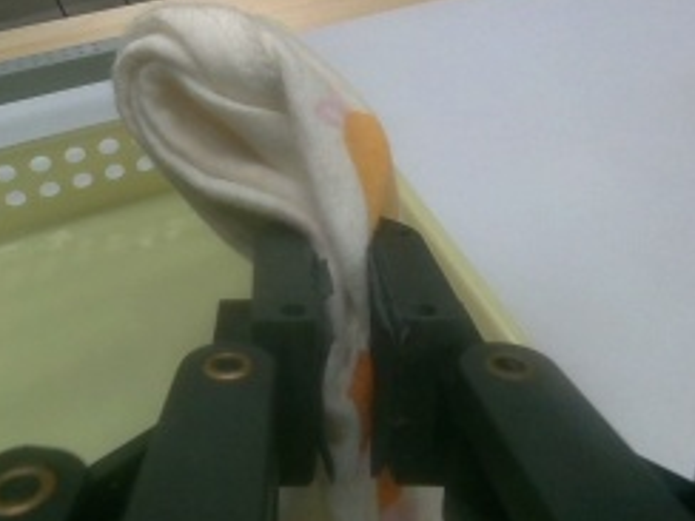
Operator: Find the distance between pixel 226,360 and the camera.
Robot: 73 mm.
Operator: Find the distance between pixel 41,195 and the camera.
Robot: 261 mm.
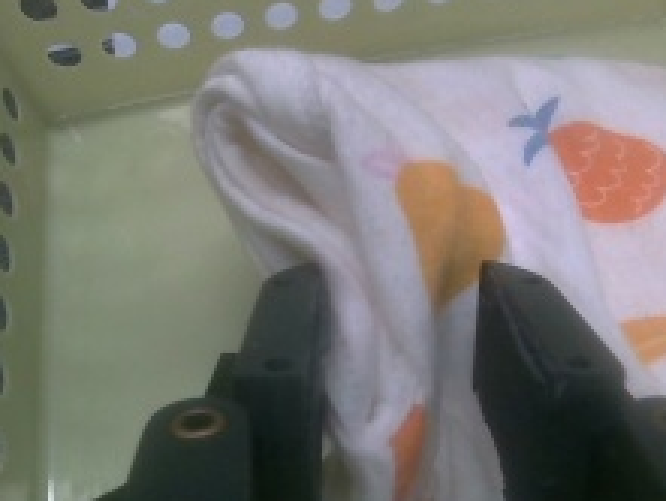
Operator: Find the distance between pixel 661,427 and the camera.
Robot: 68 mm.
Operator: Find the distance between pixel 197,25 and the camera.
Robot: 178 mm.
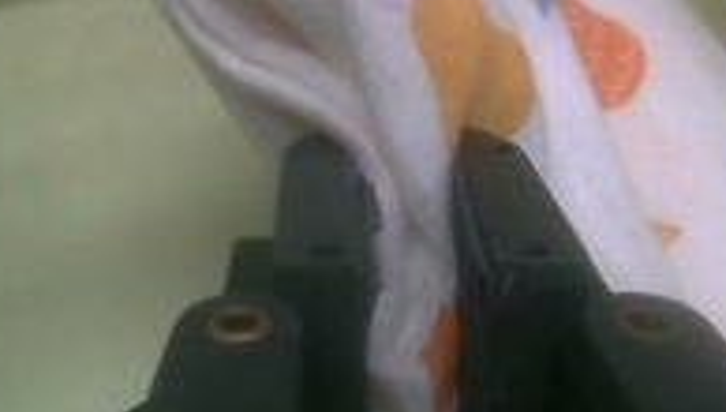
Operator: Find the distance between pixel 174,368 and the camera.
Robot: 67 mm.
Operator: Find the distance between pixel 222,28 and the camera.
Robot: 117 mm.
